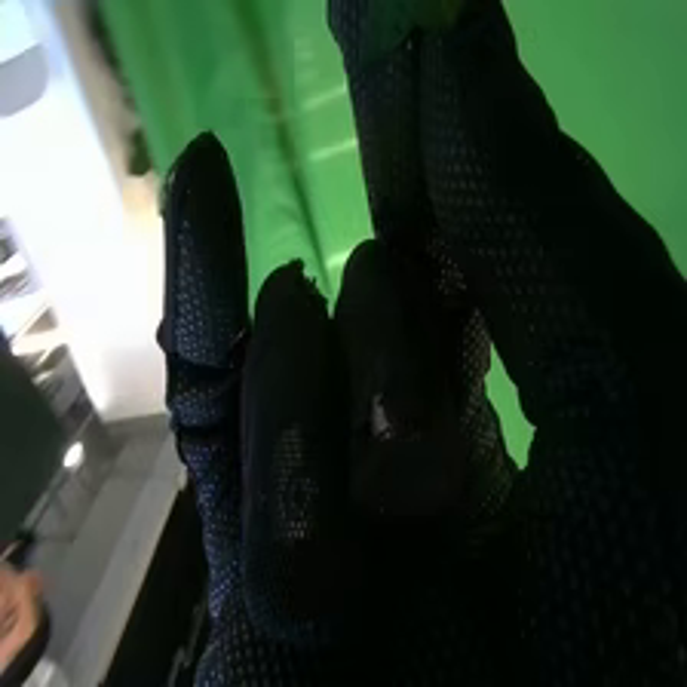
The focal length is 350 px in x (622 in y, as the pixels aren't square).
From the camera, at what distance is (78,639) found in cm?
287.3

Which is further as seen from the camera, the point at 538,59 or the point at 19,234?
the point at 19,234

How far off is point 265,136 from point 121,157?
2741 millimetres

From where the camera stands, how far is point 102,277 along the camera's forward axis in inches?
125.79

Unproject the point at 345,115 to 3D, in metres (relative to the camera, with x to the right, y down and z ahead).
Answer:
(-0.005, -0.308, 0.840)

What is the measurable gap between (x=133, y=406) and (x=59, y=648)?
133.1cm

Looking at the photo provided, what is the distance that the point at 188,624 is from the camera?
3.44 meters

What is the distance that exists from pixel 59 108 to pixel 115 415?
182.7 cm

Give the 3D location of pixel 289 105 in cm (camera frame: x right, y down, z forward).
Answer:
(-14.2, -32.7, 85.7)

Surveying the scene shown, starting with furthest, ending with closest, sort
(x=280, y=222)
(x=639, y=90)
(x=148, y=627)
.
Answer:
(x=148, y=627), (x=280, y=222), (x=639, y=90)

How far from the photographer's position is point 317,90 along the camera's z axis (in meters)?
0.83

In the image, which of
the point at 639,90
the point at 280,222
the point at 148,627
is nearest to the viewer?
the point at 639,90

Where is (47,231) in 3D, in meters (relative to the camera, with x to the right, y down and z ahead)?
(-2.697, -0.552, 3.092)

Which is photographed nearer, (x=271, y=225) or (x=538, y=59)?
(x=538, y=59)

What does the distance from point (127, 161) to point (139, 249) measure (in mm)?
435

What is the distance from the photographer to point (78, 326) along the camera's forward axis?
3404 millimetres

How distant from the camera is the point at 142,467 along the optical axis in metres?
3.63

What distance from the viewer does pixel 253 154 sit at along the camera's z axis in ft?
2.96

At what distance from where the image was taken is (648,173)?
28.12 inches

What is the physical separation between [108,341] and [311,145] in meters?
3.43

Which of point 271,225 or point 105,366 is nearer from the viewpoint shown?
point 271,225

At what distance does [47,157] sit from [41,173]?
12.1cm

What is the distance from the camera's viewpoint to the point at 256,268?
1015mm
